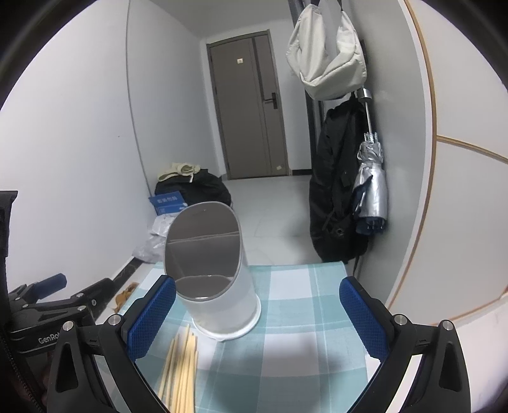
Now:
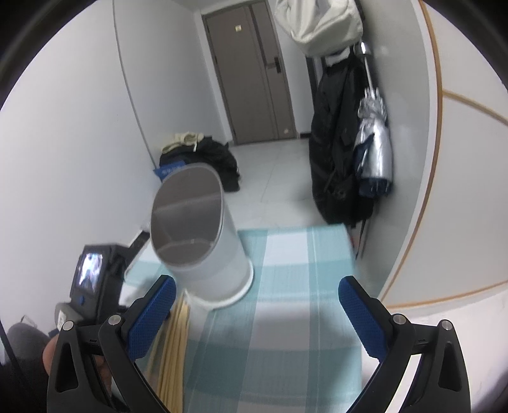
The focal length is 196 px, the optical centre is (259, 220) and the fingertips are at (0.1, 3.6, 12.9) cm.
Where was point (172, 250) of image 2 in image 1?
[187, 283]
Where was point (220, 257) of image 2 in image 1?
[236, 291]
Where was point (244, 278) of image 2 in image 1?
[253, 311]
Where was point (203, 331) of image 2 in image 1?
[213, 361]
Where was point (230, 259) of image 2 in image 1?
[245, 293]
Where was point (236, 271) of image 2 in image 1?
[248, 304]
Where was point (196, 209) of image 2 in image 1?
[213, 244]
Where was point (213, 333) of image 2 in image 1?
[223, 363]
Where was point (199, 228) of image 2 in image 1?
[216, 262]
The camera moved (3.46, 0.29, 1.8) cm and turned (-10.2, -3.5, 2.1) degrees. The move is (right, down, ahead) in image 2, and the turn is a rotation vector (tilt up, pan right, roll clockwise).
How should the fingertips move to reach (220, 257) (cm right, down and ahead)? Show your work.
Same point in image 1: (236, 291)
Lens distortion: small
Without the rotation = (236, 291) rotated by (10.2, 3.5, -2.1) degrees = (251, 254)
Disparity in x = 251 − 220 = 31 px
Pixels from centre = 251 − 259 = -8 px
Depth = (focal length × move right − pixels from centre × move ahead) / disparity = (196 × 3.46 − (-8) × 1.8) / 31 = (678.16 − (-14.4)) / 31 = 692.56 / 31 = 22.3 cm
Right of the camera = (x − centre x) × depth / focal length = (220 − 259) × 22.3 / 196 = -4.4 cm
Down from the camera = (y − centre y) × depth / focal length = (257 − 220) × 22.3 / 196 = 4.2 cm
Offset = (right, down, depth) − fingertips = (-4.4, 4.2, 22.3) − (0.1, 3.6, 12.9) = (-4.5, 0.6, 9.4) cm
Is that point where the fingertips would close? no
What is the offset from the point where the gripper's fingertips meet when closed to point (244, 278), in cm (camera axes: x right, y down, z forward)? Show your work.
Same point in image 1: (253, 311)
Lens distortion: small
Without the rotation = (253, 311) rotated by (10.2, 3.5, -2.1) degrees = (268, 271)
Disparity in x = 268 − 244 = 24 px
Pixels from centre = 268 − 259 = 9 px
Depth = (focal length × move right − pixels from centre × move ahead) / disparity = (196 × 3.46 − 9 × 1.8) / 24 = (678.16 − 16.2) / 24 = 661.96 / 24 = 27.6 cm
Right of the camera ≈ -2.1 cm
Down from the camera ≈ 8.4 cm
Offset = (right, down, depth) − fingertips = (-2.1, 8.4, 27.6) − (0.1, 3.6, 12.9) = (-2.2, 4.8, 14.7) cm
Is that point where the fingertips would close? no
